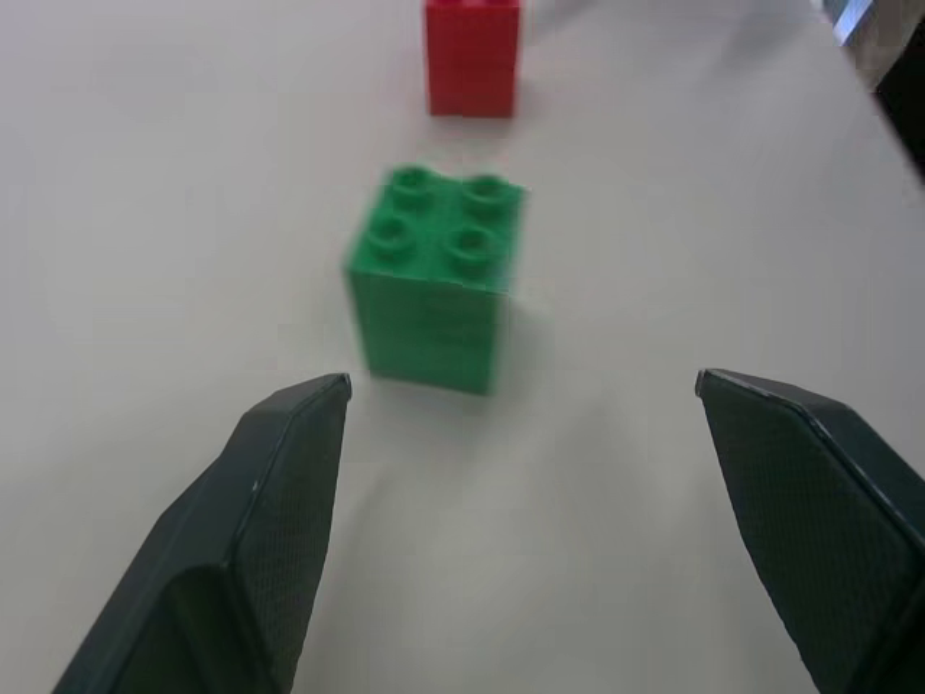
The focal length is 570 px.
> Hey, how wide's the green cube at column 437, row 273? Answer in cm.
2.9 centimetres
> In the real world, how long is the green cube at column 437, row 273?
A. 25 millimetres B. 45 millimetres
B.
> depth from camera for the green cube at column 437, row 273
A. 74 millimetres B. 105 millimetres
B.
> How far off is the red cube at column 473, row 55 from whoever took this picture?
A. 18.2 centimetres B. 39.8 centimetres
A.
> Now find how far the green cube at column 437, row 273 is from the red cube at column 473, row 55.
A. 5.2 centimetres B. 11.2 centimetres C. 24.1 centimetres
B.
